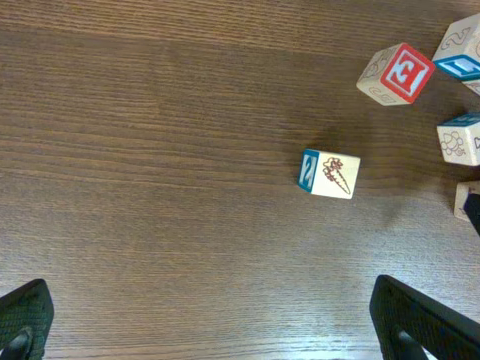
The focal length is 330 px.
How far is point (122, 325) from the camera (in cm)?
26.3
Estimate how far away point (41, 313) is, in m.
0.090
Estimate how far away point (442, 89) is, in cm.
25.3
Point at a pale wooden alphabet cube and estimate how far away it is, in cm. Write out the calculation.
Position in the image: (329, 169)
Edge pixels: (300, 169), (355, 179)
Size in the image = √((355 - 300)² + (179 - 169)²) = 56 px
Actual size ≈ 3.8 cm
Depth = focal length × actual size / size in the image = 330 × 3.8 / 56 = 22.4 cm
